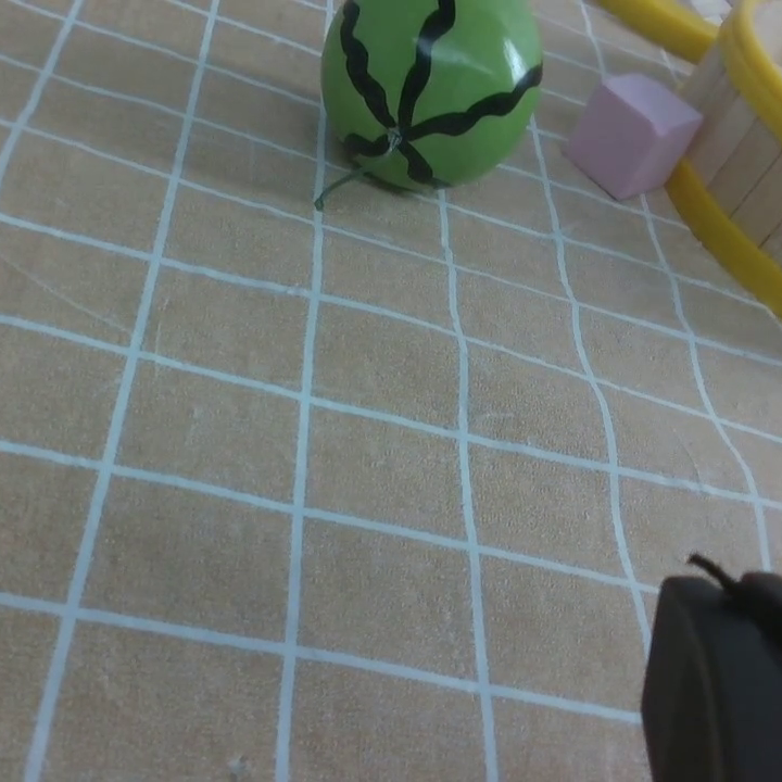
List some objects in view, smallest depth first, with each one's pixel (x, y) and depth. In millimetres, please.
green toy watermelon: [423, 95], 310 mm
purple block: [630, 135], 397 mm

